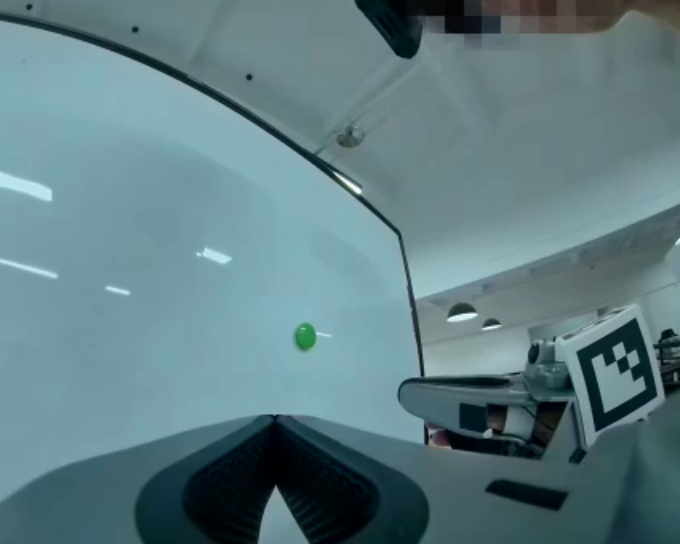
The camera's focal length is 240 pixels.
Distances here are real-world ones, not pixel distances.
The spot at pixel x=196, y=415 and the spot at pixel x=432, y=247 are 3.115 metres apart.
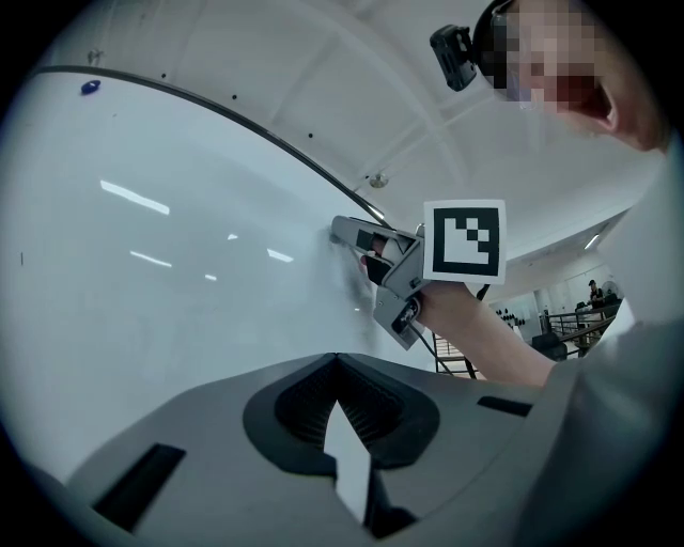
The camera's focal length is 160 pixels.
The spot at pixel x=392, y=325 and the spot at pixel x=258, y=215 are 0.189 metres apart.
